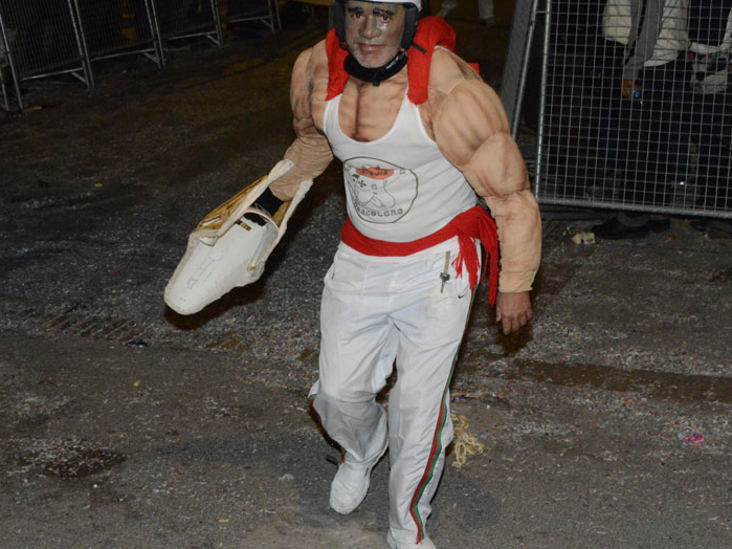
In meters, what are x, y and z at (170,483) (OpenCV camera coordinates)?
(-0.79, 0.84, 4.91)

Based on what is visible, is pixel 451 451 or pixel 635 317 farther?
pixel 635 317

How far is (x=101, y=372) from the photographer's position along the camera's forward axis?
598 cm

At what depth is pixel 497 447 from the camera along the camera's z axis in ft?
16.8

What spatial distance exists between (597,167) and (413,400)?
363cm

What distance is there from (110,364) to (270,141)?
425 cm

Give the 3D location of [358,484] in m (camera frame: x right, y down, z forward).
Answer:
(-0.03, 0.80, 4.62)

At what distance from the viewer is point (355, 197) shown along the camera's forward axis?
13.8ft

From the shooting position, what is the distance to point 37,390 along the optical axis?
19.1ft

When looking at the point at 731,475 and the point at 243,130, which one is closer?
the point at 731,475

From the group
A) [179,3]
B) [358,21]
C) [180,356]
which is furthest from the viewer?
[179,3]

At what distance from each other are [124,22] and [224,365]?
302 inches

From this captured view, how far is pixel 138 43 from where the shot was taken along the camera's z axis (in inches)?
508

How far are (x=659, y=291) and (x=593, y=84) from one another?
1.45 meters

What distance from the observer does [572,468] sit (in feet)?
16.2

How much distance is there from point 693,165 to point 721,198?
0.27 meters

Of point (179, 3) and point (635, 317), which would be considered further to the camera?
point (179, 3)

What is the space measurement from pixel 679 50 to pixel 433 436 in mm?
3845

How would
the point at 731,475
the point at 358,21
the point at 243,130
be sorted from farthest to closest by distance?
1. the point at 243,130
2. the point at 731,475
3. the point at 358,21

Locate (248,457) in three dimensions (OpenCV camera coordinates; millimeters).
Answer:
(-493, 769, 5122)

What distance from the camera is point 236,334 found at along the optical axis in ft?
21.0

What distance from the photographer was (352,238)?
170 inches

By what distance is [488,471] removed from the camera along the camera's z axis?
4.93 meters
